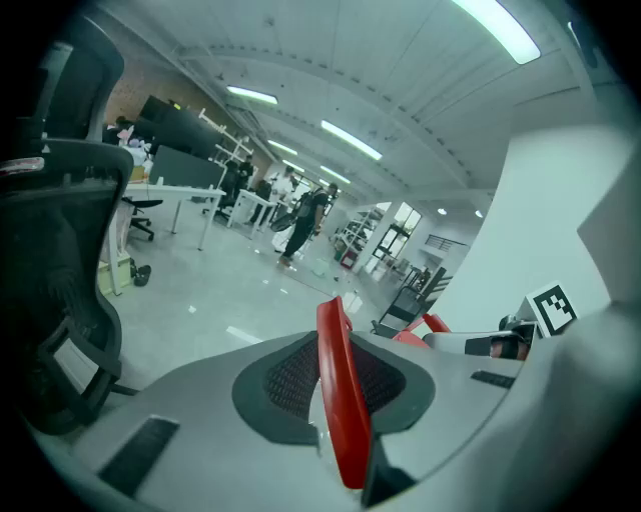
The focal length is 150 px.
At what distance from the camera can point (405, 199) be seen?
3837mm

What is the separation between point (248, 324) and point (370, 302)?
2.500 m

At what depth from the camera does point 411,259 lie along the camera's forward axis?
645.6cm

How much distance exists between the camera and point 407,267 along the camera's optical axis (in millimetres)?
6388

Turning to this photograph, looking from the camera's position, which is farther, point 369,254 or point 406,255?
point 406,255

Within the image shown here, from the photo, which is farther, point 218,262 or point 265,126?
point 265,126

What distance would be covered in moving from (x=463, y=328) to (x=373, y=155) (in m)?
2.796

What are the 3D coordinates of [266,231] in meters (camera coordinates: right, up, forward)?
(-1.471, 0.701, 3.604)

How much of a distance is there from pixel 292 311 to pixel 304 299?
36.0 cm

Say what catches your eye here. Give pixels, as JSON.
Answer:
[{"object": "red handle", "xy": [341, 401]}]

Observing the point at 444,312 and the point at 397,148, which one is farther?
the point at 397,148

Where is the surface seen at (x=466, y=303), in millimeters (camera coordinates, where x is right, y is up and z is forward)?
(802, -252, 679)

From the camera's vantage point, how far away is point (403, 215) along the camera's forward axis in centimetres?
591.6

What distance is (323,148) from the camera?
13.362ft

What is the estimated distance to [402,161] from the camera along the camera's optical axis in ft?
8.843

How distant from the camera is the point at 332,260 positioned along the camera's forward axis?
4446 mm

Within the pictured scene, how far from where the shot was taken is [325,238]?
19.774 feet

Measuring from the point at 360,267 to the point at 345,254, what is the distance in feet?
2.035
